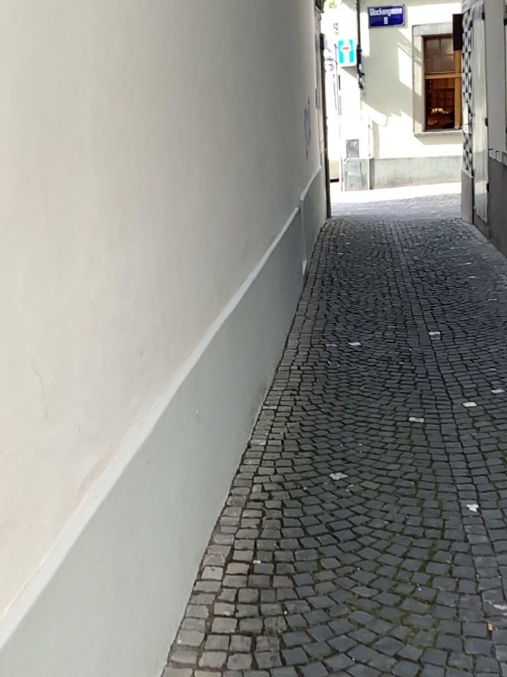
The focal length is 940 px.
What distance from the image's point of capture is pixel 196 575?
127 inches

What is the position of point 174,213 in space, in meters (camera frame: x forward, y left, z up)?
(3.23, 0.27, 0.43)

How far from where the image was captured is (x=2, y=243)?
176cm

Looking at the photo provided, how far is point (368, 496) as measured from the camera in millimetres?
3903

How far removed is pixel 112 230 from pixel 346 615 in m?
1.44

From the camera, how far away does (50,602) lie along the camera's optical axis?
6.21 ft

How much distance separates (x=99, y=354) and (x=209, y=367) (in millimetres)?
1321

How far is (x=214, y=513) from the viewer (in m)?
3.62

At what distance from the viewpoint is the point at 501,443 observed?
14.4ft

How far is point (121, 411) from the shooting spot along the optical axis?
2.53m

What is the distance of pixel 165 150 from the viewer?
3.10 m

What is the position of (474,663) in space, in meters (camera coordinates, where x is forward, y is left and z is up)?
(2.70, -0.64, -0.95)

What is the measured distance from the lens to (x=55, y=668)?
6.22ft

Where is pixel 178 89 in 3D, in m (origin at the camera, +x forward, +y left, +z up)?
(3.34, 0.26, 0.88)
